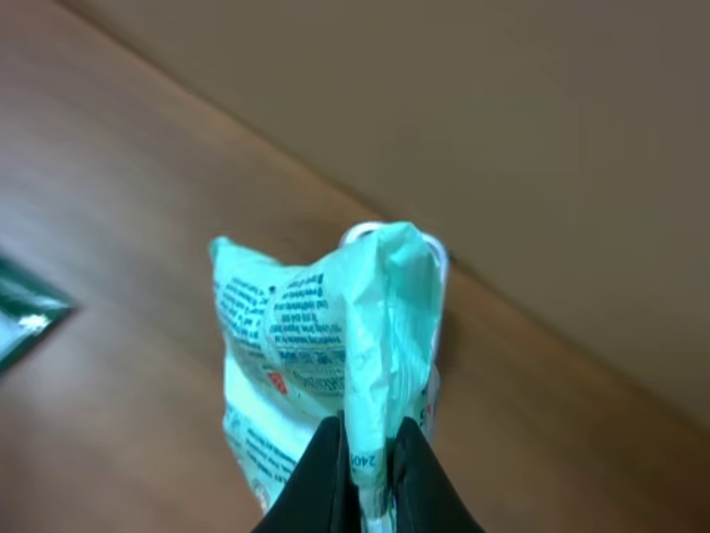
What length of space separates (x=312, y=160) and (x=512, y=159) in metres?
0.221

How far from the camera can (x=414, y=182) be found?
1.515 ft

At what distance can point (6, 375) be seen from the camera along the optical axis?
36.3 centimetres

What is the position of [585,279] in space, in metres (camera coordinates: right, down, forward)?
(0.213, 0.011, 0.435)

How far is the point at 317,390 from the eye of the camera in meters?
0.115

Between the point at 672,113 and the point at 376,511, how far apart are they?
0.320 m

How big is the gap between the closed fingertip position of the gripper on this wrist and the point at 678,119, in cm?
30.9

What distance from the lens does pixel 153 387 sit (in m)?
0.384

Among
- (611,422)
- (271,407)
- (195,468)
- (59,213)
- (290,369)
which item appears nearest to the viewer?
(290,369)

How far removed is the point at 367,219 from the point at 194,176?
0.180 m

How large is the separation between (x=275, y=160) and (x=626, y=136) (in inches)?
13.18

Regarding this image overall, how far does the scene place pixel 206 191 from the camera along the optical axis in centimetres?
47.8

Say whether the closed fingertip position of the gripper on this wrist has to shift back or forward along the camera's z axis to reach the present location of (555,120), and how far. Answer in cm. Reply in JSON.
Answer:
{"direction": "forward", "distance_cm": 24.2}

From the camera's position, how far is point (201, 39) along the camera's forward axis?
0.468m

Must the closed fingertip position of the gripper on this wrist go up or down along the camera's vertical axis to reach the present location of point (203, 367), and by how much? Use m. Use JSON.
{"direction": "down", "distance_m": 0.049}

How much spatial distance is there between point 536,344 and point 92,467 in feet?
1.353

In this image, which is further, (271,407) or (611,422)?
(611,422)

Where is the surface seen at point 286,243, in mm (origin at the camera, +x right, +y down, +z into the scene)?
(-67, -23, 473)

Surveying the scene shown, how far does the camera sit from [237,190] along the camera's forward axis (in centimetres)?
48.7

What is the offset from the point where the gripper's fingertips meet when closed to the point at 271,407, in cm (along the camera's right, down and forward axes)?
(-2.7, 0.7, 4.7)

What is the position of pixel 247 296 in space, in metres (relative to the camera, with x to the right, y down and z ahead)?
(-0.031, 0.009, 0.138)

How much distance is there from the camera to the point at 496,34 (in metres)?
0.314

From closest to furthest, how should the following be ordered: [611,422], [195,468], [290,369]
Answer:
[290,369] < [195,468] < [611,422]

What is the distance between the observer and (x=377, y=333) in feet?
0.282

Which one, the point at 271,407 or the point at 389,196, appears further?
the point at 389,196

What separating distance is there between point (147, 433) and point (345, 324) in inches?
13.35

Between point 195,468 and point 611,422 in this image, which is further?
point 611,422
